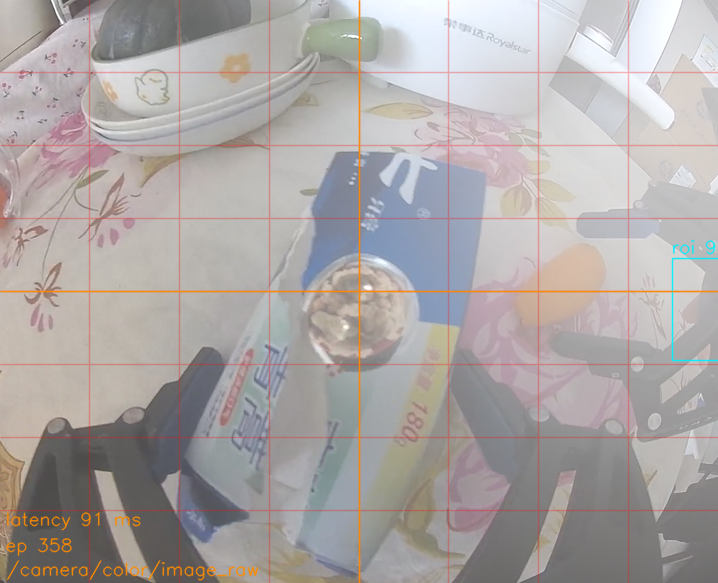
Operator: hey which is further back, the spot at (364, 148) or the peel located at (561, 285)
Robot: The spot at (364, 148), I'd say.
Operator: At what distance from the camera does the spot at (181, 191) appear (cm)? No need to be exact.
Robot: That's 14 cm.
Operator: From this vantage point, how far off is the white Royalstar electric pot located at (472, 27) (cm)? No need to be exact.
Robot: 12 cm or so.
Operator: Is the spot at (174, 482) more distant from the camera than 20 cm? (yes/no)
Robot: no
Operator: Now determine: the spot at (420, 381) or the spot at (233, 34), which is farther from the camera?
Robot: The farther one is the spot at (233, 34).
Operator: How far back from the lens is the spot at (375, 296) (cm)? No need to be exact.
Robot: I'd say 8 cm.
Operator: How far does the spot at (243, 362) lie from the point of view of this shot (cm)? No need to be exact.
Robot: About 8 cm.
